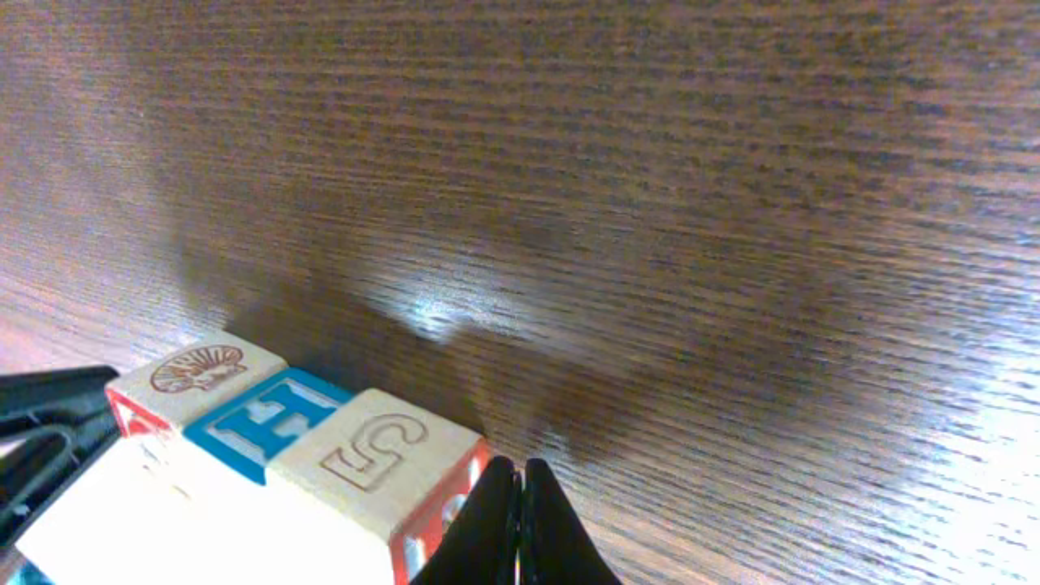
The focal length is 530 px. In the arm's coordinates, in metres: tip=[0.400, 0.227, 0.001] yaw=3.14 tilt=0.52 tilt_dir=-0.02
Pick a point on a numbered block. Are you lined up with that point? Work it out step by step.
Numbered block: pixel (374, 478)
Going straight down, the gripper lands at: (538, 454)
Error right in the image ≈ -0.022 m
Error up in the image ≈ 0.001 m
Image right, in the arm's axes = (cos(yaw), sin(yaw)) = (cos(3.14), sin(3.14)) = (-1.000, 0.002)
Image up, in the arm's axes = (-sin(yaw), cos(yaw)) = (-0.002, -1.000)
Move = error right · image right + error up · image up = -0.022 · (-1.000, 0.002) + 0.001 · (-0.002, -1.000) = (0.022, -0.001) m
New position = tip + move = (0.400, 0.227) + (0.022, -0.001) = (0.422, 0.226) m
Distance to move = √(0.022² + (-0.001)²) = 0.022 m
Lined up (within 0.02 m)? 0.022 ≥ 0.02, so no
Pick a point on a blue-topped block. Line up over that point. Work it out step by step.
Blue-topped block: pixel (254, 424)
Going straight down, the gripper lands at: (538, 454)
Error right in the image ≈ -0.059 m
Error up in the image ≈ -0.002 m
Image right, in the arm's axes = (cos(yaw), sin(yaw)) = (cos(3.14), sin(3.14)) = (-1.000, 0.002)
Image up, in the arm's axes = (-sin(yaw), cos(yaw)) = (-0.002, -1.000)
Move = error right · image right + error up · image up = -0.059 · (-1.000, 0.002) + (-0.002) · (-0.002, -1.000) = (0.059, 0.002) m
New position = tip + move = (0.400, 0.227) + (0.059, 0.002) = (0.459, 0.229) m
Distance to move = √(0.059² + 0.002²) = 0.059 m
Lined up before moving (within 0.02 m)? 0.059 ≥ 0.02, so no
